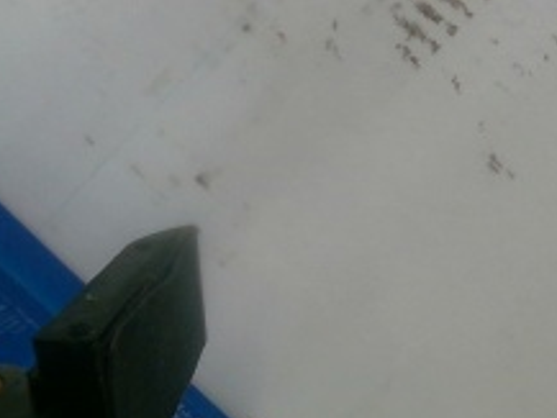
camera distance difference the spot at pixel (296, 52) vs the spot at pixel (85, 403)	20 centimetres
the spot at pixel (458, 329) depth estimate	28 centimetres
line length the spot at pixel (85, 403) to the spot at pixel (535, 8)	27 centimetres
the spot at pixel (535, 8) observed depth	26 centimetres
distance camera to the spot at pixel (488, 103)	26 centimetres
